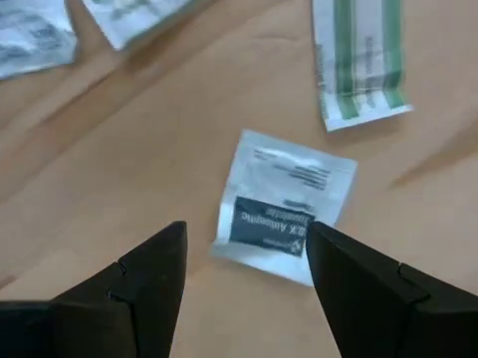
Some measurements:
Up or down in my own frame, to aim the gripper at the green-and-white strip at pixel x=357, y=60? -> up
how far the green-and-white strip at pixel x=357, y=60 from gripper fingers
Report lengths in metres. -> 0.079
